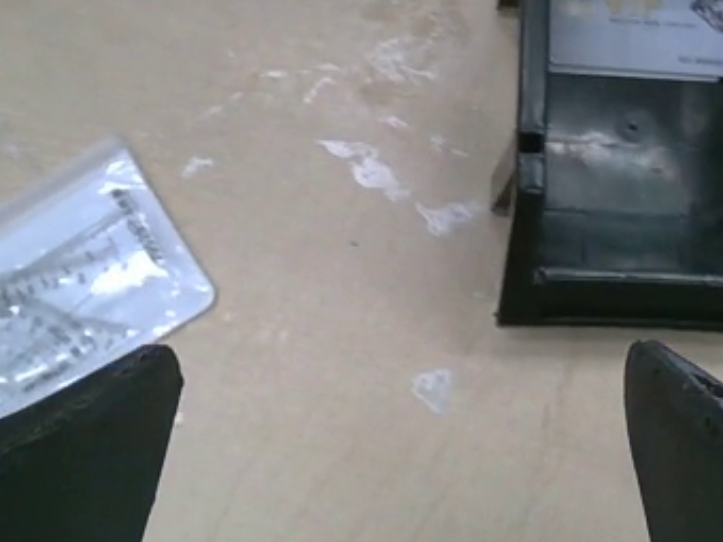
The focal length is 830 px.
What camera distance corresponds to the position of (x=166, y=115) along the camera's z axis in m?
0.354

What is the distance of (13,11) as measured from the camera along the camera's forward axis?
36.3 cm

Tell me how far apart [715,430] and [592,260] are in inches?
9.48

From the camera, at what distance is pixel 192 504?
331mm

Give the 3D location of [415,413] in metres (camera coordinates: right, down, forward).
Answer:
(0.022, 0.056, 0.332)

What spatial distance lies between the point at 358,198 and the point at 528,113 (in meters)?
0.100

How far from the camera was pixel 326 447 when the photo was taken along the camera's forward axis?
0.332 m

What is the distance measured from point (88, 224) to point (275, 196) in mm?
75

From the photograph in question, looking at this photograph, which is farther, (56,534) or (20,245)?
(20,245)

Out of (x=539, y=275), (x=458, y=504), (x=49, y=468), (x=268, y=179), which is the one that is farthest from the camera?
(x=268, y=179)

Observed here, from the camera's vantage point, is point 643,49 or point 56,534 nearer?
point 56,534

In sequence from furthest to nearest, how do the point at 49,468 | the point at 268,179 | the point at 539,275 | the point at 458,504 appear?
the point at 268,179
the point at 458,504
the point at 539,275
the point at 49,468

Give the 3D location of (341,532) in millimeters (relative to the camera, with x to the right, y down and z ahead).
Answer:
(-7, 101, 327)

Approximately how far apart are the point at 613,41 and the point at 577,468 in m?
0.180

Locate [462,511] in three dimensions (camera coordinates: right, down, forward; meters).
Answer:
(0.040, 0.094, 0.326)

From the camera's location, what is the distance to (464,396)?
1.089 feet

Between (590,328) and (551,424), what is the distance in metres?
0.042

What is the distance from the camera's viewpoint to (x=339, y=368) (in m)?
0.336

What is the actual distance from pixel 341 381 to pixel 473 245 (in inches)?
3.02

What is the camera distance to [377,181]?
1.135ft

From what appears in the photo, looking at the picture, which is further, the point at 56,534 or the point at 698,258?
the point at 698,258

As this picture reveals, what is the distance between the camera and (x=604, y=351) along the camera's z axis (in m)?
0.332

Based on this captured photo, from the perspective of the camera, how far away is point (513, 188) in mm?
268
